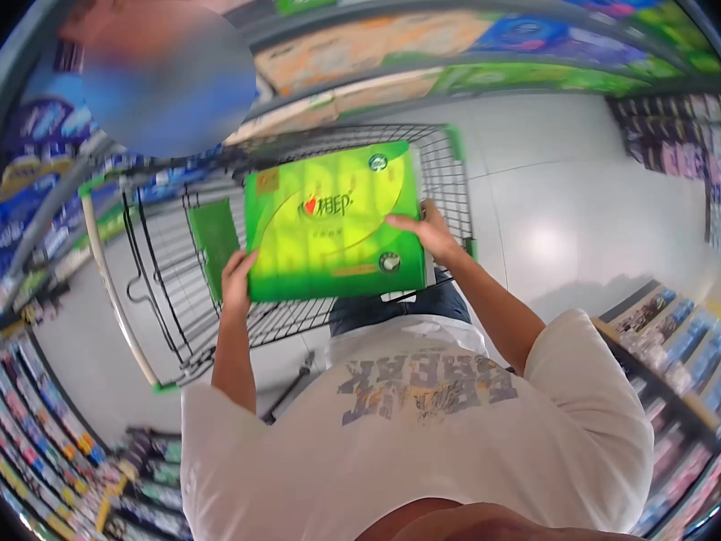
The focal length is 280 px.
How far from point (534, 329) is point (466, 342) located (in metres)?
0.23

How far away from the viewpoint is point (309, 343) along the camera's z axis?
4.692 ft

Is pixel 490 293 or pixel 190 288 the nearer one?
pixel 490 293

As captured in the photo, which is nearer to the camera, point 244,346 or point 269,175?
point 244,346

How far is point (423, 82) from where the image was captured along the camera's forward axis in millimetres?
866

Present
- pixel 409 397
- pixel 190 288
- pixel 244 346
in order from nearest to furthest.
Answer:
pixel 409 397 < pixel 244 346 < pixel 190 288

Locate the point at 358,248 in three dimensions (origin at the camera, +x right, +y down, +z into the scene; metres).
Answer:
(-0.003, -0.037, 0.456)

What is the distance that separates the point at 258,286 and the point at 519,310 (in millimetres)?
446

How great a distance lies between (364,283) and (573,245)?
1569 millimetres

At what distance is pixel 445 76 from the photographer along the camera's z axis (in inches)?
33.25

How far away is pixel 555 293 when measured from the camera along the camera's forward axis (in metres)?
1.42

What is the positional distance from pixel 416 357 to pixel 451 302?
1.295ft

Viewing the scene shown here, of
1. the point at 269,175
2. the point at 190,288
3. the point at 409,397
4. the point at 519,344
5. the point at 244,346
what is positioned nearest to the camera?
the point at 409,397

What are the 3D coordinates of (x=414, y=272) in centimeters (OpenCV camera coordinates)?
(8.7, 0.3, 44.2)

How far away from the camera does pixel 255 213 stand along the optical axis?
1.644 feet

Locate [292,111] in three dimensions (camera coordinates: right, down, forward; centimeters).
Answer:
(-22.4, -52.0, 77.9)

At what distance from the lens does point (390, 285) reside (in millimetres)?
454

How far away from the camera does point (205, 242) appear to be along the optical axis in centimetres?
62.6

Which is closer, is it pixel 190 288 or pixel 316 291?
pixel 316 291

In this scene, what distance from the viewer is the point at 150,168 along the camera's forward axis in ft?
2.26

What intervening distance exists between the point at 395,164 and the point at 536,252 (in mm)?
1307

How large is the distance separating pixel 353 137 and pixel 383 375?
43.66 inches

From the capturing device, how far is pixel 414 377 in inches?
11.78
